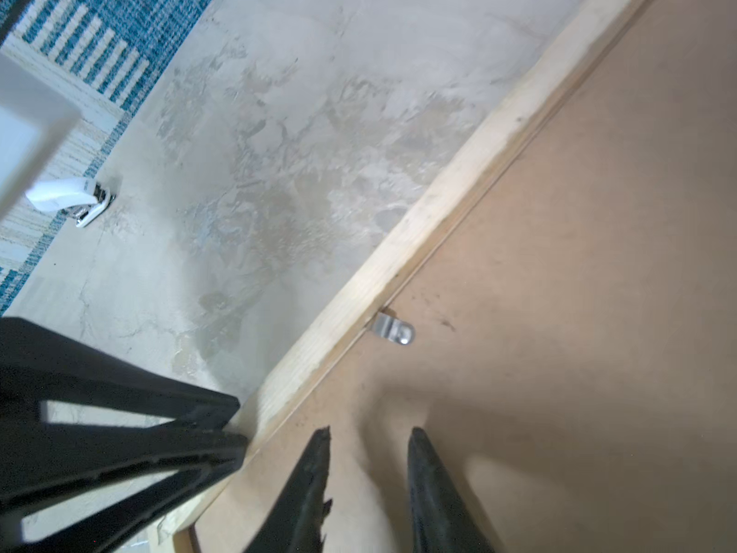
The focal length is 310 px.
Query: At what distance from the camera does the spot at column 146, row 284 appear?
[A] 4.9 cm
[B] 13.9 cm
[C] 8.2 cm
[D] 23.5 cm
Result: [D]
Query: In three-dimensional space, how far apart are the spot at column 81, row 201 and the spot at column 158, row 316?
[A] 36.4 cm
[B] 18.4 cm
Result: [B]
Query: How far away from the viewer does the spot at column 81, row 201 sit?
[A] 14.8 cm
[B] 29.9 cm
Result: [B]
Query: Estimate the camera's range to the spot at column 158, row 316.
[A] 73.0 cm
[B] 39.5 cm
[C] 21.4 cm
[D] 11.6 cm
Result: [C]
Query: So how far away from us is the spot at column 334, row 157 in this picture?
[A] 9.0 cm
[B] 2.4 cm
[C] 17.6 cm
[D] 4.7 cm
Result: [C]
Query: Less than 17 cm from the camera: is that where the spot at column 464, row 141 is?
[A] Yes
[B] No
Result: [A]
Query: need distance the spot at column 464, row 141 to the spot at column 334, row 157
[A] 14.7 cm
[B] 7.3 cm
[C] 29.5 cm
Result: [B]
